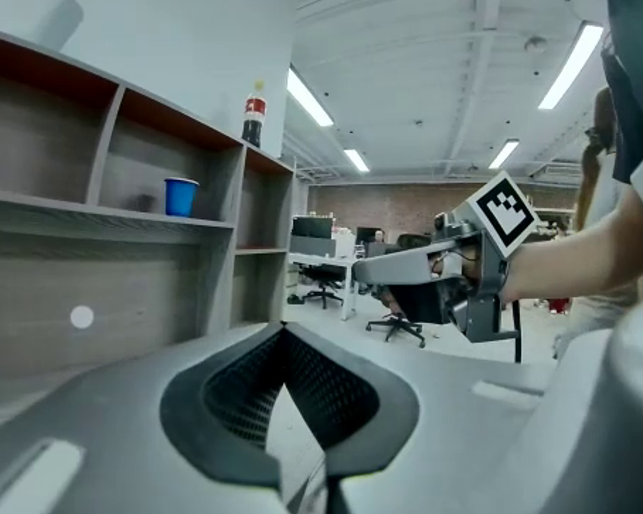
The camera is separated from the point at (285, 283) by 74 centimetres.
Measured from the camera, the point at (337, 53) is 161 centimetres away.
The depth of the point at (94, 184) is 19 centimetres.
From where the picture was taken, the point at (177, 333) is about 50 centimetres away.
